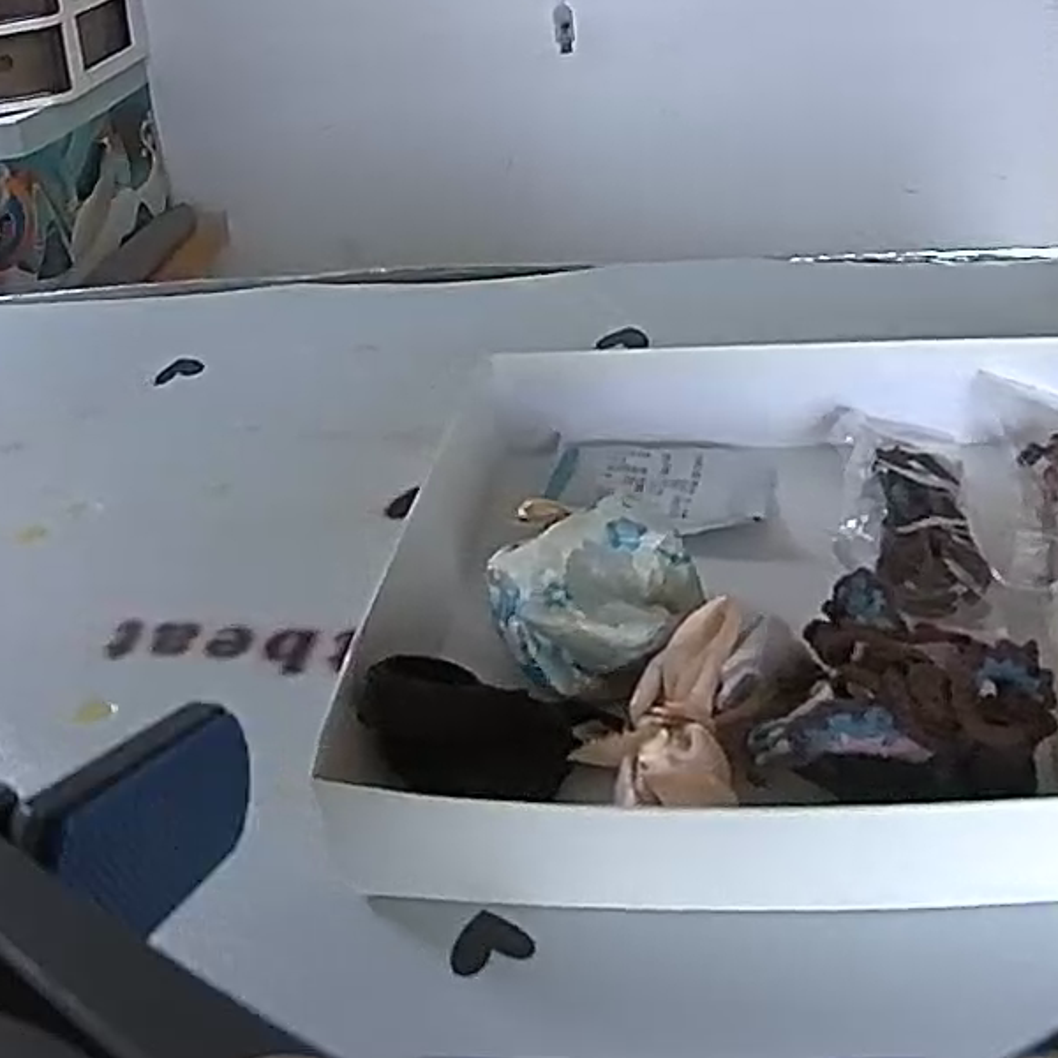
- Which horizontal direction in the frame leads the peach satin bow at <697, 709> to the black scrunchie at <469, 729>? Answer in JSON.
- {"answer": "left"}
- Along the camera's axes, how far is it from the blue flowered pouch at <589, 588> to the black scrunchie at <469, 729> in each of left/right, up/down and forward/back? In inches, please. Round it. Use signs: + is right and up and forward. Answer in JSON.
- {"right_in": -1, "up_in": -1, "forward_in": -2}
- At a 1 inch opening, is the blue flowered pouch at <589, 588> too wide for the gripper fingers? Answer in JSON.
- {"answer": true}
